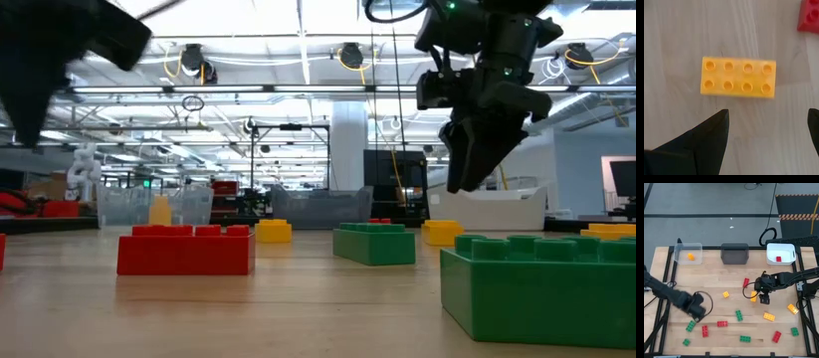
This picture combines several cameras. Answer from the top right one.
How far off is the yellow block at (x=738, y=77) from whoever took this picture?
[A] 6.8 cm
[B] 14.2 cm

B

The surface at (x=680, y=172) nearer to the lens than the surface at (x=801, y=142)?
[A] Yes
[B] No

A

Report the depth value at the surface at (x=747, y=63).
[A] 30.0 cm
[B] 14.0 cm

B

